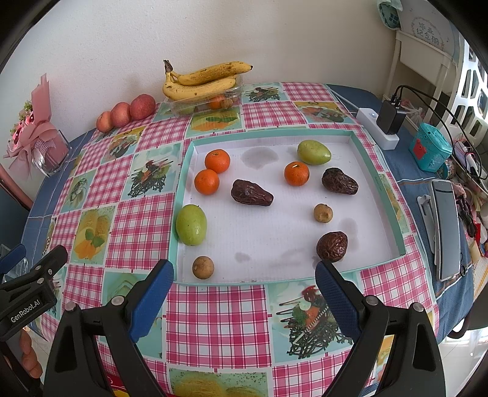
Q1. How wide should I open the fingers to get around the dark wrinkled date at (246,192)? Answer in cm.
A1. 2.6

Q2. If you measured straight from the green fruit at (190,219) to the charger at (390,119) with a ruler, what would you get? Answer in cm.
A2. 36.7

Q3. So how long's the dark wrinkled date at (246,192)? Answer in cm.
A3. 5.0

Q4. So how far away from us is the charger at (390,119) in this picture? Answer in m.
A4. 0.229

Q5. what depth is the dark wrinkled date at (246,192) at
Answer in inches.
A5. 8.5

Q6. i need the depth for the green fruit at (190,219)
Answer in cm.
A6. 20.0

